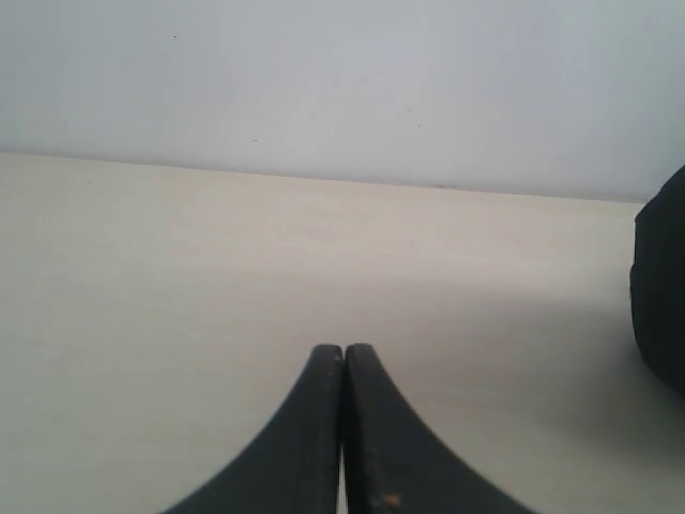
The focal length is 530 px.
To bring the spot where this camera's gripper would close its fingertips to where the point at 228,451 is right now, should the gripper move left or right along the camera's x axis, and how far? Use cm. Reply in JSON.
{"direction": "left", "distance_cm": 7.2}

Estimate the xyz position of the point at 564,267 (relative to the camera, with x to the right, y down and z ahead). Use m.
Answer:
(0.230, 0.032, 0.546)

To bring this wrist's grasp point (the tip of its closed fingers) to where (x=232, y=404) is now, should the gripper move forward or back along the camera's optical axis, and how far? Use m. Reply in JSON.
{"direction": "forward", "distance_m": 0.245}

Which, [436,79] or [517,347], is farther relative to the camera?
[436,79]

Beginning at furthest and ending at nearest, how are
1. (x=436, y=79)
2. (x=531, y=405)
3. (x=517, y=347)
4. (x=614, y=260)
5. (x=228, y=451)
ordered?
1. (x=436, y=79)
2. (x=614, y=260)
3. (x=517, y=347)
4. (x=531, y=405)
5. (x=228, y=451)

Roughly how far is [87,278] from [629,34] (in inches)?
24.36

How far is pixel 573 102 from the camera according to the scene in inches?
25.19

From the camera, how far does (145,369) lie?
15.19 inches

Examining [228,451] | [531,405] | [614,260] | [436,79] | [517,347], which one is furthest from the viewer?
[436,79]

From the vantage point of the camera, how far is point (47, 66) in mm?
643

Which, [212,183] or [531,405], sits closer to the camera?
[531,405]

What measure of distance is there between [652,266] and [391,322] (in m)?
0.199

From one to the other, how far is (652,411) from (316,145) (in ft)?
1.522

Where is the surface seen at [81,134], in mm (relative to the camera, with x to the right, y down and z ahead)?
(-336, -132, 690)

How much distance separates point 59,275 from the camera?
0.473 m

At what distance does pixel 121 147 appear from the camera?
2.287 ft

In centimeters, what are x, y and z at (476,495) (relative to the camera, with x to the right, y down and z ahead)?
(1.6, 3.1, 6.4)

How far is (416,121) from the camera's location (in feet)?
2.167

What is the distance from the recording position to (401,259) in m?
0.535

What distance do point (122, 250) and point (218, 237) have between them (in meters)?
0.092

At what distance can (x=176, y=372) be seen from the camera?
0.386 meters

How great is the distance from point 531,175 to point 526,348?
328 mm

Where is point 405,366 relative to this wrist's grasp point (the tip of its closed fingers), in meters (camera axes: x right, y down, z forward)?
(0.048, 0.067, 0.287)

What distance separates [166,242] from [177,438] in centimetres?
23.9

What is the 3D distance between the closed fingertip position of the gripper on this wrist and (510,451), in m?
0.276

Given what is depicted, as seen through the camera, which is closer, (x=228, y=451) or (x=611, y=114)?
(x=228, y=451)

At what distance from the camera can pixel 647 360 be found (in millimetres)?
388
